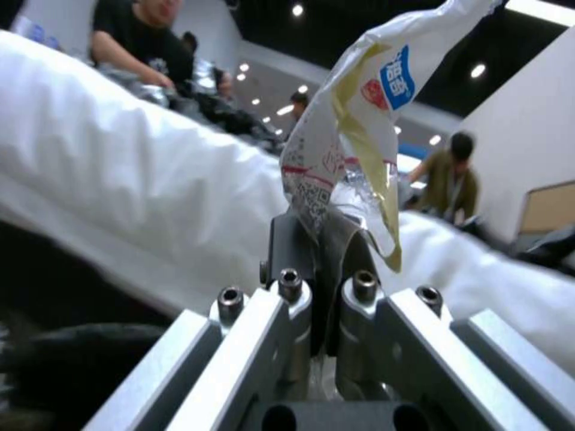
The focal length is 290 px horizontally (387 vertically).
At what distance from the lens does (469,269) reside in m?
0.34

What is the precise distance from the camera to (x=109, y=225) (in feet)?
1.28

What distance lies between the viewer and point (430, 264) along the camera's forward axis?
0.35 meters

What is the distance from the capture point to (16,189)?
0.40 metres

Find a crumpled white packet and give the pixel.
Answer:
(354, 131)

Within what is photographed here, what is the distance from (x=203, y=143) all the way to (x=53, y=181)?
0.683ft

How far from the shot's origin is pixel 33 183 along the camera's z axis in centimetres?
39.8

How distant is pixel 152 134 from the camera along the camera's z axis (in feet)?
1.32

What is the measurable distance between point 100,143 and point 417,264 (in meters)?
0.43

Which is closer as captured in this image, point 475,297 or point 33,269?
point 475,297

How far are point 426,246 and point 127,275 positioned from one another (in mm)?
394

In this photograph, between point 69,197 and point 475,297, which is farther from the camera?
point 69,197

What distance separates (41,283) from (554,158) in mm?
2317

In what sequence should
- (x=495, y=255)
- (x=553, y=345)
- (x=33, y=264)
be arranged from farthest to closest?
(x=33, y=264)
(x=495, y=255)
(x=553, y=345)

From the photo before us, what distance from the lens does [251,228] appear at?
366 mm

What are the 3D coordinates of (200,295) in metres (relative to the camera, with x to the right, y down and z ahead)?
(-0.113, 0.078, 0.372)

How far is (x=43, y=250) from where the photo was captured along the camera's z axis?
0.44 meters

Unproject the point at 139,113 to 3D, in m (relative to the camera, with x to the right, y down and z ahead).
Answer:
(-0.214, -0.108, 0.416)
